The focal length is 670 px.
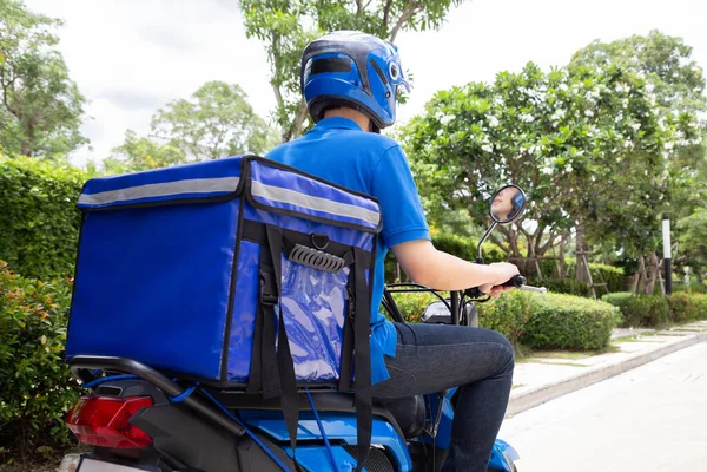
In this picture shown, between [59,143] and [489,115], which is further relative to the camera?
[59,143]

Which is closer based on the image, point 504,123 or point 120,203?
point 120,203

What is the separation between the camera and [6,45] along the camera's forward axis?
21578 millimetres

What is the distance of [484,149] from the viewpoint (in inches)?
565

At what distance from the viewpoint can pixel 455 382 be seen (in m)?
2.27

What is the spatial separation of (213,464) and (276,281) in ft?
1.62

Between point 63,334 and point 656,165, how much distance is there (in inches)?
605

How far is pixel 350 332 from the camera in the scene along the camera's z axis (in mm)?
1852

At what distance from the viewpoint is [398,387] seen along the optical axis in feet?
7.02

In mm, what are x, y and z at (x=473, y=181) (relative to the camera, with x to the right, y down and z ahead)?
(2678, -1227, 15078)

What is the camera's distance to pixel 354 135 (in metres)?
2.05

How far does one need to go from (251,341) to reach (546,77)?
15087 millimetres

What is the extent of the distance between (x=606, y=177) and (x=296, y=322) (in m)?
14.3

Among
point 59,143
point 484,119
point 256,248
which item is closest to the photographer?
point 256,248

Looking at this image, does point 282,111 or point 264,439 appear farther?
point 282,111

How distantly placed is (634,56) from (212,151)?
91.2 ft

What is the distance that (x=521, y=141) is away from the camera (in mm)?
14391

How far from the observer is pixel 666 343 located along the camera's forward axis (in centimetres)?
1218

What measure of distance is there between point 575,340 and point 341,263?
9.69 metres

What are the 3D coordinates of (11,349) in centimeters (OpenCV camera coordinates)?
(-180, 60, 354)

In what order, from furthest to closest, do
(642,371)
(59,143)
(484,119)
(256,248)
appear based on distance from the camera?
(59,143) → (484,119) → (642,371) → (256,248)

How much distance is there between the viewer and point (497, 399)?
7.64 feet

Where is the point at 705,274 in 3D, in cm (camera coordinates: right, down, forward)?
(2003, 218, 3834)
